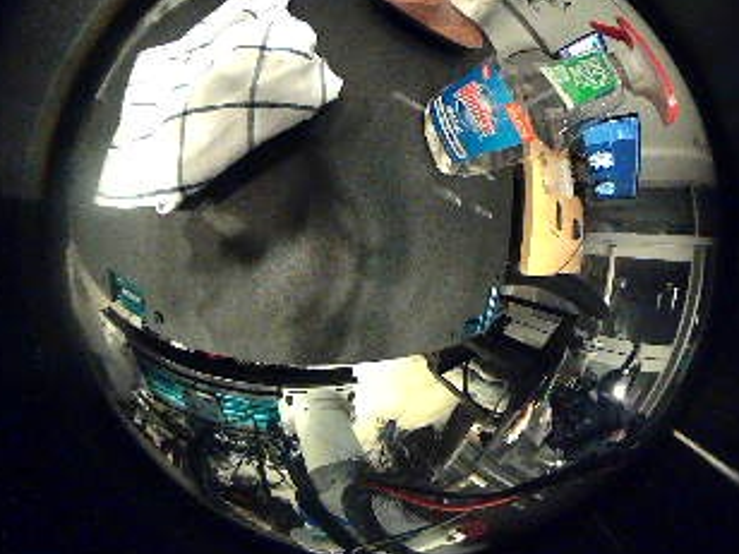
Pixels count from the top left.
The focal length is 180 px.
What's the depth of the point at (409, 82) in this frame? No need to be exact.
=> 14 cm.
How far is the point at (361, 195) from where the picture was taken? No need to be exact.
=> Around 16 cm.
How far back from the point at (329, 99) is the point at (305, 281) along the optical axis? No need to be exact.
=> It's 7 cm farther away.
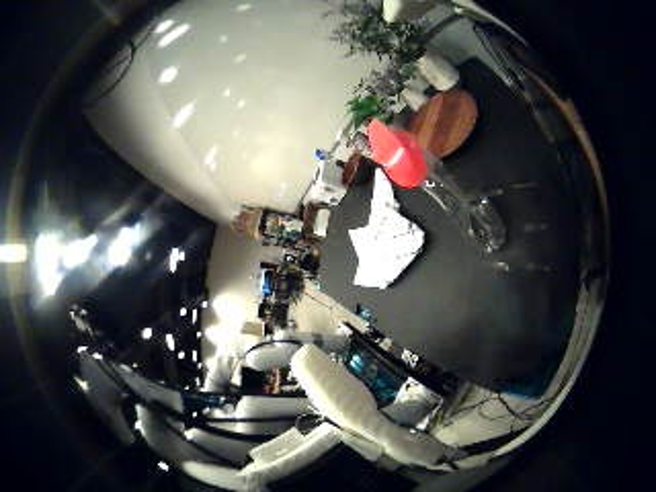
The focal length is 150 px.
What's the depth of the point at (417, 318) in this frame? No need to be exact.
=> 31 cm.
How far is the point at (304, 136) from where the picture was taken? No need to be exact.
=> Around 94 cm.
How far back from the point at (296, 165) is the point at (195, 232) along the optical axis? No need to be exact.
=> It's 276 cm farther away.
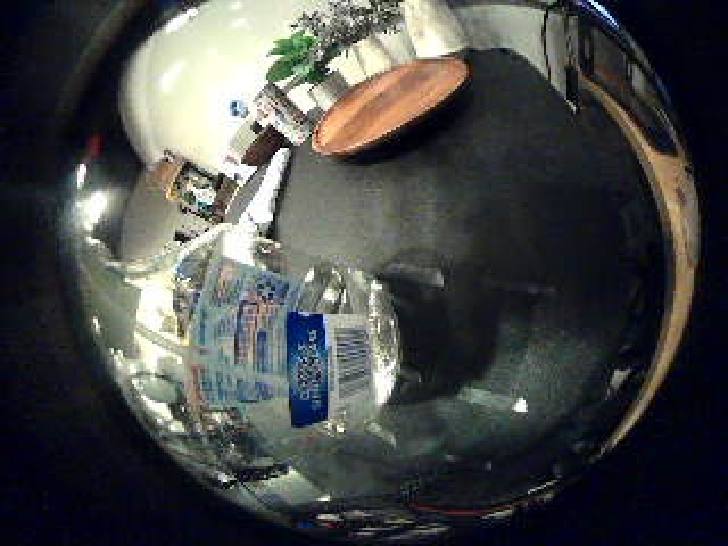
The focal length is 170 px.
What's the depth of the point at (465, 242) in this frame? No need to be exact.
=> 12 cm.
How far is the point at (460, 267) from where the picture was taken? No need to be exact.
=> Around 12 cm.
How far back from the point at (422, 324) is the point at (271, 137) along the optical axis? No need to be exact.
=> It's 28 cm farther away.
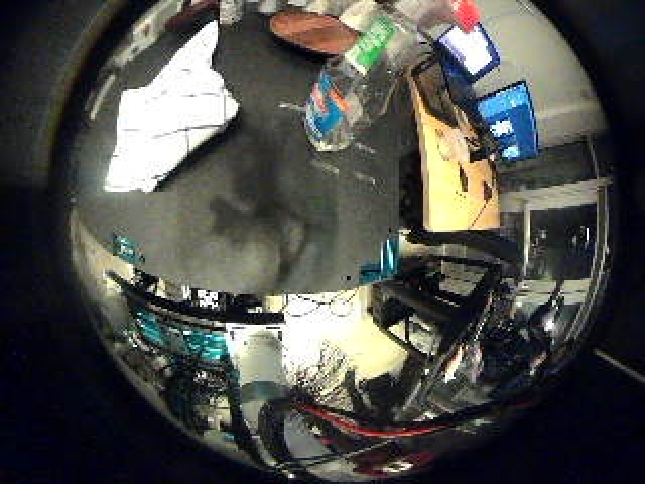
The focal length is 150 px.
What's the depth of the point at (345, 257) in this frame? No need to be exact.
=> 26 cm.
How far is the point at (381, 315) from where the picture was taken? No need to be exact.
=> Around 104 cm.
How far back from the point at (218, 111) is the point at (228, 134) along the optical axis? No need to be exact.
=> It's 4 cm farther away.
